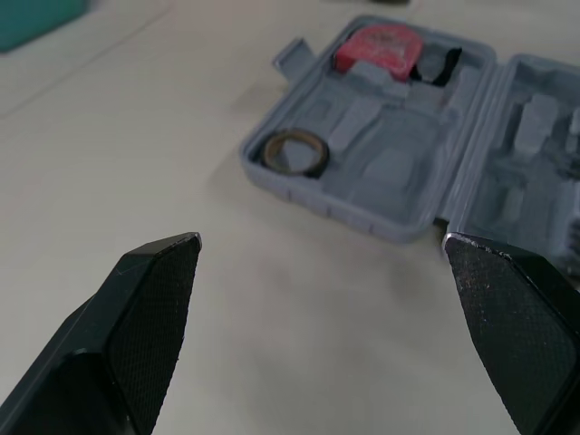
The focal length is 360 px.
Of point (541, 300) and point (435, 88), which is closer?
point (541, 300)

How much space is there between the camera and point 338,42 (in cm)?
29.1

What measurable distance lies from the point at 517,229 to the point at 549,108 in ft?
0.34

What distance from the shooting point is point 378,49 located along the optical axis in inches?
11.00

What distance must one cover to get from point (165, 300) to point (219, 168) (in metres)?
0.16

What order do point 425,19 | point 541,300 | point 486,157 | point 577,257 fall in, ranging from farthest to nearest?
point 425,19
point 486,157
point 577,257
point 541,300

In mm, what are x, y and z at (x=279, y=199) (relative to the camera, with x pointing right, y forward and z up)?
(-6, 214, 10)

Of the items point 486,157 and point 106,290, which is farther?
point 486,157

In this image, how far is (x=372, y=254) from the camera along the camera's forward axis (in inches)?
7.64

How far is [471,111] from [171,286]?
0.782 ft

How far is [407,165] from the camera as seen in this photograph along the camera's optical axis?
0.739 feet

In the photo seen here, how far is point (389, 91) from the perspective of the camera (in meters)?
0.26

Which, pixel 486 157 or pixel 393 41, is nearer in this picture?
pixel 486 157

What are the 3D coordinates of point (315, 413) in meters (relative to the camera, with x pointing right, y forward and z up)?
(0.011, 0.147, -0.082)

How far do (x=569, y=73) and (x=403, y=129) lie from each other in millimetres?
136

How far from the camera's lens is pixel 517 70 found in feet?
0.88

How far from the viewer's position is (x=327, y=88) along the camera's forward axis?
270 millimetres

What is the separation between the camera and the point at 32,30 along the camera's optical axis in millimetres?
318

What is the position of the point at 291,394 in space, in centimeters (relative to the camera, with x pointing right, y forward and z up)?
(0.1, 15.0, -7.6)

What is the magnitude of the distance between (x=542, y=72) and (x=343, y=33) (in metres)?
0.16

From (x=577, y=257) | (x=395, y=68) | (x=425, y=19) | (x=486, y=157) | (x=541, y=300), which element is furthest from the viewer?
(x=425, y=19)

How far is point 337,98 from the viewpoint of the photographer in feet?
0.86

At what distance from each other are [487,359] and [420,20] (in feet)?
1.15
